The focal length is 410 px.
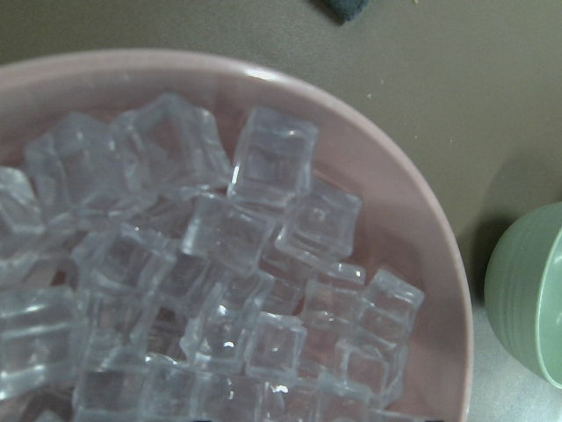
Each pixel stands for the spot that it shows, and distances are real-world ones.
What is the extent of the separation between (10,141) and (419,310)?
142 millimetres

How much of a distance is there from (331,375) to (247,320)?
42mm

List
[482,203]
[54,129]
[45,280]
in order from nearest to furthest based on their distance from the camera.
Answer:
[54,129] → [45,280] → [482,203]

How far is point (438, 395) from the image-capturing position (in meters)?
0.15

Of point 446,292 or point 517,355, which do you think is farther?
point 517,355

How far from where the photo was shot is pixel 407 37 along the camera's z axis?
9.75 inches

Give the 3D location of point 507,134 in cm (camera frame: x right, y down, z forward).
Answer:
(17.3, -5.8, 31.2)

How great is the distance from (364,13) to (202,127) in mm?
163

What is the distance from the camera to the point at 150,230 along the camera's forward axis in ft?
0.42

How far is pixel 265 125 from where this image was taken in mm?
114

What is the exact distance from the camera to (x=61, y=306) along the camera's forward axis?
12.2 cm

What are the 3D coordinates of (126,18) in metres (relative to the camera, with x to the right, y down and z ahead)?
(-0.064, -0.079, 0.166)

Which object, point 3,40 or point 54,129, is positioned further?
point 3,40

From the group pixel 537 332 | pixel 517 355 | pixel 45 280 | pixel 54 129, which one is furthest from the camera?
pixel 517 355

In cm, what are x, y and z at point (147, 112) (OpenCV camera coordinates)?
(-3.4, -2.5, 10.3)

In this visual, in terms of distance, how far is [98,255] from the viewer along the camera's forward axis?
123 millimetres

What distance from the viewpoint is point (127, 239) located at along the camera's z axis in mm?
126

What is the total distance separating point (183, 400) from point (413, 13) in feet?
0.80

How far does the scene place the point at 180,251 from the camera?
133 mm

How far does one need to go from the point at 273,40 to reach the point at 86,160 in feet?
0.43

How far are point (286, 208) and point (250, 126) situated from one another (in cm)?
3.2

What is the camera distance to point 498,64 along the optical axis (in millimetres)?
297

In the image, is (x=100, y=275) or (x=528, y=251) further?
(x=528, y=251)
